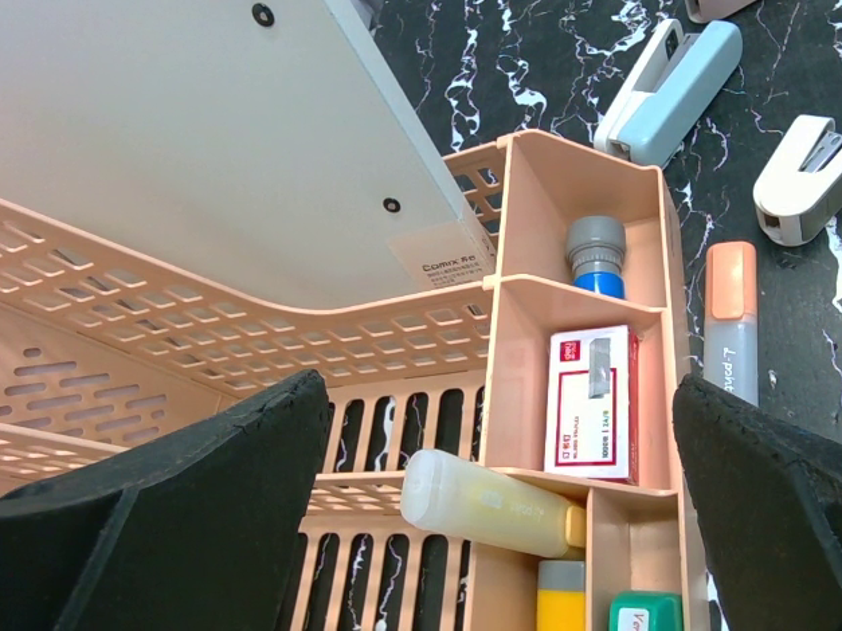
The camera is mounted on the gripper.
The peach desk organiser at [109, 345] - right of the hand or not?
No.

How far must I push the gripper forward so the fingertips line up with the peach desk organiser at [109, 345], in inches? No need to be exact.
4

